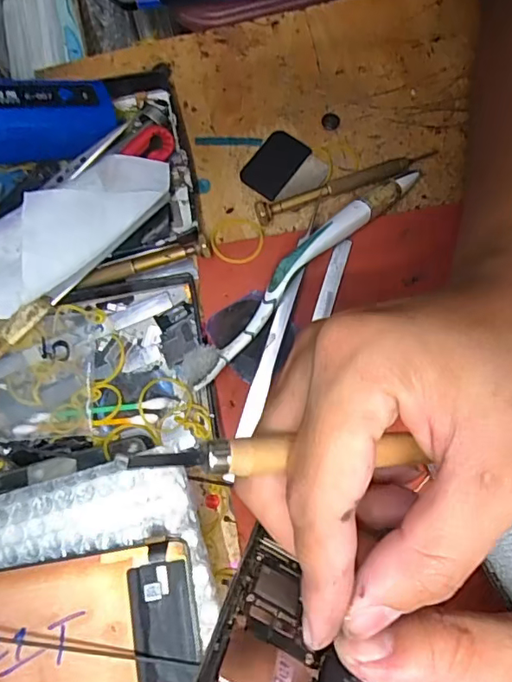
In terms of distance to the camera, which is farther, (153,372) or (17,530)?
(153,372)

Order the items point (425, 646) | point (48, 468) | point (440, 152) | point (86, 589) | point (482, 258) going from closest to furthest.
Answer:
point (425, 646)
point (482, 258)
point (86, 589)
point (48, 468)
point (440, 152)

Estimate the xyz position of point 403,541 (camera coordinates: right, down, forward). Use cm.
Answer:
(4.3, 5.7, 14.4)

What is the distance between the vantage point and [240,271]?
27.8cm

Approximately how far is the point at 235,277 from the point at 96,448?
11.2 cm

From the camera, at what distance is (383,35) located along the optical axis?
0.301m

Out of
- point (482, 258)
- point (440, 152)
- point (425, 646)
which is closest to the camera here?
point (425, 646)

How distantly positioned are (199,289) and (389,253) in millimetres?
106

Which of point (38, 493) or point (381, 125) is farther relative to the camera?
point (381, 125)

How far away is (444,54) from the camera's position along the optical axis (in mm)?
297

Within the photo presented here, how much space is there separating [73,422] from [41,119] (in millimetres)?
152

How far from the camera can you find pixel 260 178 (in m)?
0.290

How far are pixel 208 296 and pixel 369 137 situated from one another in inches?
5.31

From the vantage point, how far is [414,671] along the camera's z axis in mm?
147

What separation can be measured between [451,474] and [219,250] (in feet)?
0.591

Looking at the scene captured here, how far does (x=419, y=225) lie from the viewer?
273 mm

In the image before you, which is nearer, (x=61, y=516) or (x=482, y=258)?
(x=482, y=258)

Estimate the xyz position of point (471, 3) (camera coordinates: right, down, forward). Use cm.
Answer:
(13.4, -21.0, 29.5)

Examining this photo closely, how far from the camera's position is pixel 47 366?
0.273m

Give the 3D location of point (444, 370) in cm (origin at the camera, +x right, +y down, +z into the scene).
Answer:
(5.2, 0.8, 13.6)

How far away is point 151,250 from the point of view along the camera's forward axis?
27.5 centimetres

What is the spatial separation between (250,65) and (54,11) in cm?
23.4

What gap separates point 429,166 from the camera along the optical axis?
0.284m
